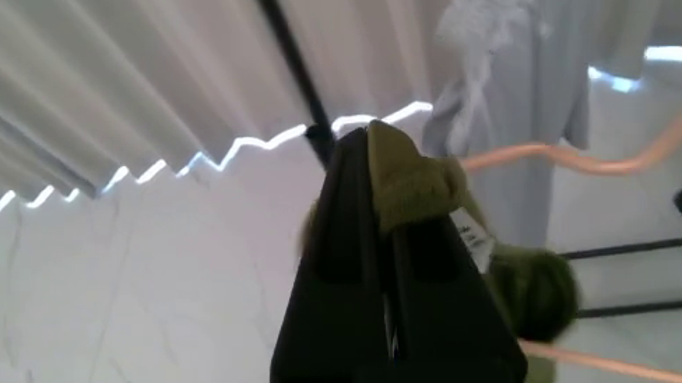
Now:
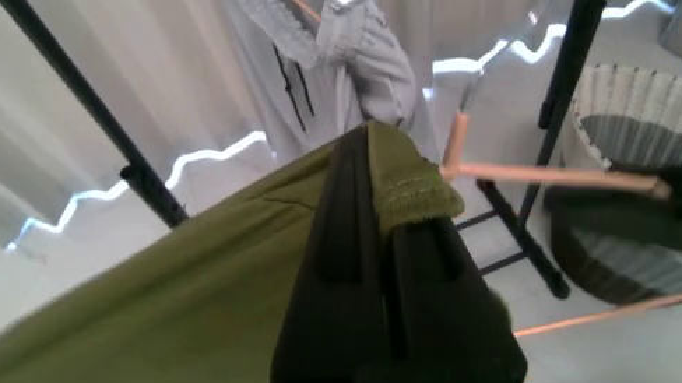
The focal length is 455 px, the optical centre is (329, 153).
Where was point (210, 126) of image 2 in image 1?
[374, 90]
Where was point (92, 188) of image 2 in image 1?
[254, 135]
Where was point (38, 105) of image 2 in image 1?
[223, 47]
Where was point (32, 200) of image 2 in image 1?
[202, 137]
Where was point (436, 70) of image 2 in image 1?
[649, 58]
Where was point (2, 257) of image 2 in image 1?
[174, 179]
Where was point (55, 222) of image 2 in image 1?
[218, 160]
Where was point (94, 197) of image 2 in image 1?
[254, 144]
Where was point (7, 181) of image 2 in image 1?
[188, 112]
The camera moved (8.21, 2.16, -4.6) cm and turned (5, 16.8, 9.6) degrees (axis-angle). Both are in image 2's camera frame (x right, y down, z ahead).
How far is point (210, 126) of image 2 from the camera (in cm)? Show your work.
Match in image 1: (374, 90)
Lens distortion: small
With the camera's turn undone = (374, 90) rotated by (-5, -16.8, -9.6) degrees = (232, 134)
Parallax in x = 232 − 210 = 22 px
Pixels from centre = 232 − 329 = -97 px
Depth = (focal length × move right − pixels from centre × move ahead) / parallax = (455 × 8.21 − (-97) × (-4.6)) / 22 = (3735.55 − 446.2) / 22 = 3289.35 / 22 = 149.5 cm
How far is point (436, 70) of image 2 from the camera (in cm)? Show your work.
Match in image 1: (649, 58)
Lens distortion: small
With the camera's turn undone = (649, 58) rotated by (-5, -16.8, -9.6) degrees = (463, 75)
Parallax in x = 463 − 436 = 27 px
Pixels from centre = 463 − 329 = 134 px
Depth = (focal length × move right − pixels from centre × move ahead) / parallax = (455 × 8.21 − 134 × (-4.6)) / 27 = (3735.55 − (-616.4)) / 27 = 4351.95 / 27 = 161.2 cm
